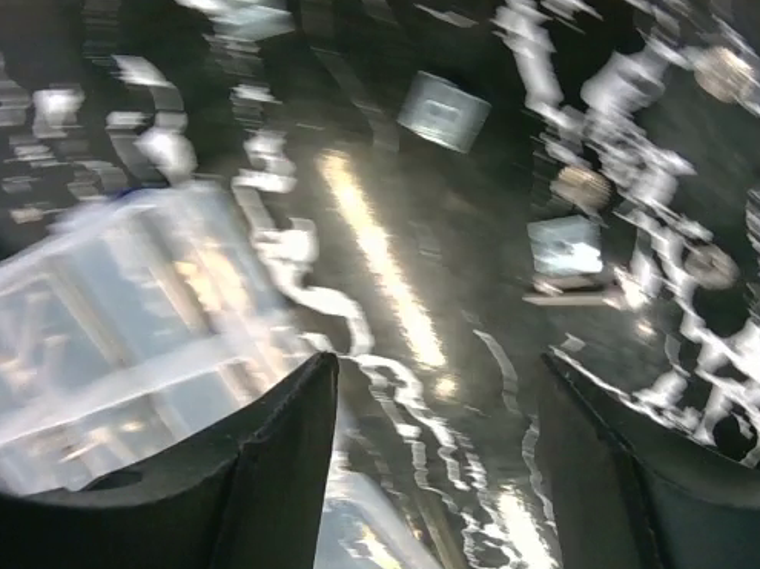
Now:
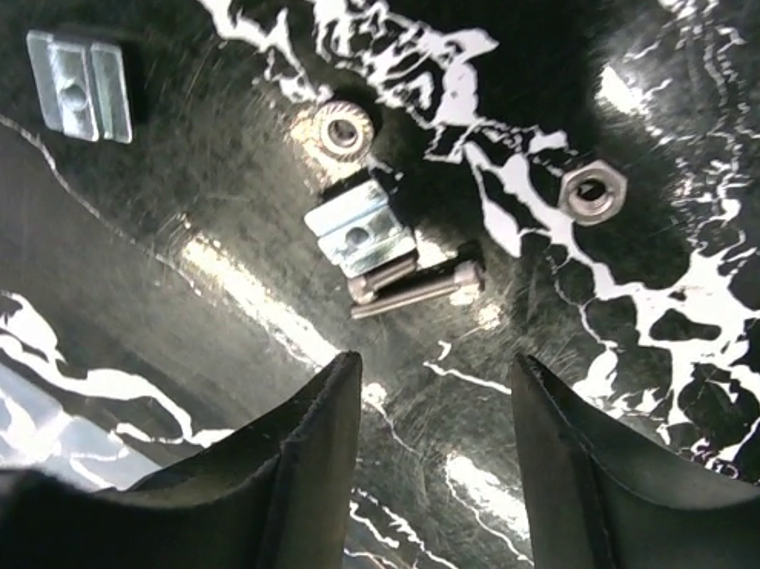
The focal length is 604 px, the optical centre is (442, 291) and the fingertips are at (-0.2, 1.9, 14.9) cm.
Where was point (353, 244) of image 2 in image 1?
[553, 252]
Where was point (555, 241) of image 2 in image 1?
[668, 288]
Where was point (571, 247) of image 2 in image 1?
[677, 295]
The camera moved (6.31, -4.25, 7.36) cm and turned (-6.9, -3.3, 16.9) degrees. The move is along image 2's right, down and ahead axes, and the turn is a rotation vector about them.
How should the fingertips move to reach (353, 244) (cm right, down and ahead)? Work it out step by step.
In image 1: (553, 252)
Lens distortion: small
Without the rotation = (553, 252) rotated by (6.9, 3.3, -16.9) degrees = (564, 141)
Parallax in x = 564 - 353 = 211 px
Pixels from centre = 564 - 442 = 122 px
Depth = (focal length * move right - pixels from centre * move ahead) / parallax = (604 * 6.31 - 122 * 7.36) / 211 = (3811.24 - 897.92) / 211 = 2913.32 / 211 = 13.8 cm
Right of the camera = (x - centre x) * depth / focal length = (353 - 442) * 13.8 / 604 = -2.0 cm
Down from the camera = (y - centre y) * depth / focal length = (244 - 291) * 13.8 / 604 = -1.1 cm
From the fingertips = (right, down, depth) - fingertips = (-2.0, -1.1, 13.8) - (-0.2, 1.9, 14.9) = (-1.8, -3.0, -1.1) cm
Would closing now pinch that exact spot? no
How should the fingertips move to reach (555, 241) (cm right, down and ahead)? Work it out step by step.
In image 1: (668, 288)
Lens distortion: small
Without the rotation = (668, 288) rotated by (6.9, 3.3, -16.9) degrees = (690, 141)
Parallax in x = 690 - 555 = 135 px
Pixels from centre = 690 - 442 = 248 px
Depth = (focal length * move right - pixels from centre * move ahead) / parallax = (604 * 6.31 - 248 * 7.36) / 135 = (3811.24 - 1825.28) / 135 = 1985.96 / 135 = 14.7 cm
Right of the camera = (x - centre x) * depth / focal length = (555 - 442) * 14.7 / 604 = 2.8 cm
Down from the camera = (y - centre y) * depth / focal length = (241 - 291) * 14.7 / 604 = -1.2 cm
From the fingertips = (right, down, depth) - fingertips = (2.8, -1.2, 14.7) - (-0.2, 1.9, 14.9) = (3.0, -3.1, -0.2) cm
Would closing now pinch that exact spot? no
